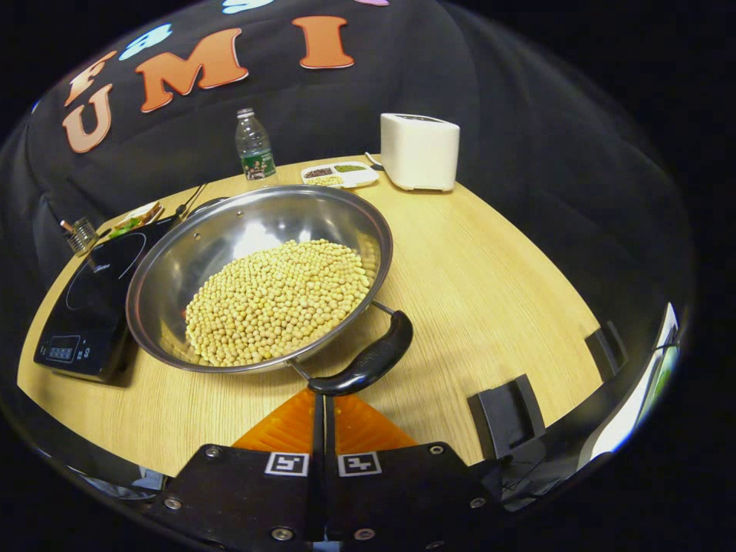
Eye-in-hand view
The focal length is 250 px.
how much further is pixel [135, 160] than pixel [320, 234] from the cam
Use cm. ~15.5 centimetres
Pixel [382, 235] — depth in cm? ~20.2 centimetres
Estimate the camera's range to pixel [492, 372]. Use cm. ~17.7 centimetres
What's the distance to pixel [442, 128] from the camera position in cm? ~33.1 centimetres
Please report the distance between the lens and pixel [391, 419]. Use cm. ~15.0 centimetres
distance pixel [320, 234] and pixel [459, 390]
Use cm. ~23.8 centimetres
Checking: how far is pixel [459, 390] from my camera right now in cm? ~16.6 centimetres
